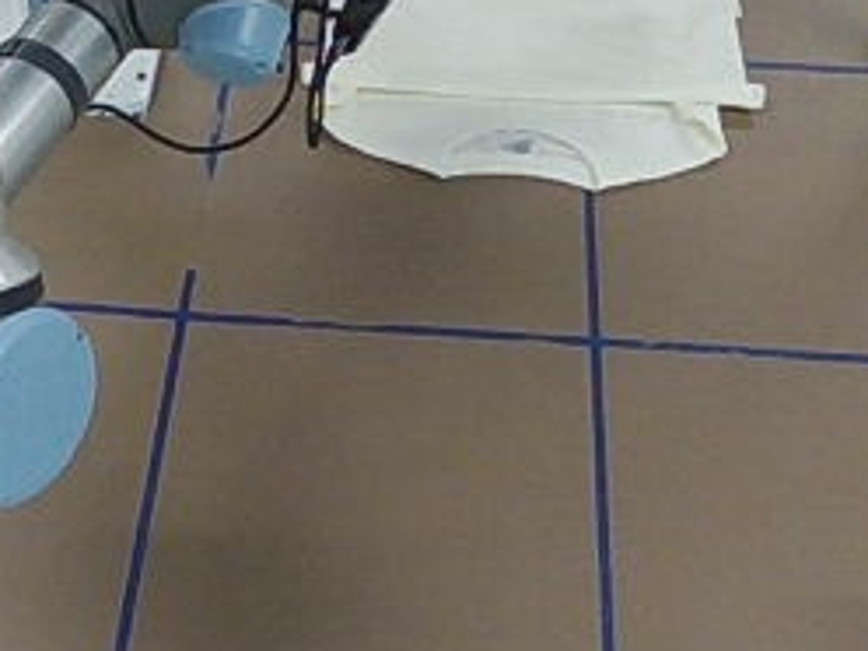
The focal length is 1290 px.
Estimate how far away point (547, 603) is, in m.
1.085
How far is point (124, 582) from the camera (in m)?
1.092
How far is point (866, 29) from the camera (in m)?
1.499
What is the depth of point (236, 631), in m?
1.068
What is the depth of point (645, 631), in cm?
106.8
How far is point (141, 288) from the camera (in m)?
1.274
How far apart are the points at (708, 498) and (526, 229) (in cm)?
33.9
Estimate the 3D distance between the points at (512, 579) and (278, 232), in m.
0.440
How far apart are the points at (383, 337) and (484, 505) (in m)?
0.202
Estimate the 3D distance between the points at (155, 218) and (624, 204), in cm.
48.4
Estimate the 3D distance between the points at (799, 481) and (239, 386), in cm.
51.3
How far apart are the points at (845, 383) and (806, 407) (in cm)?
5.2
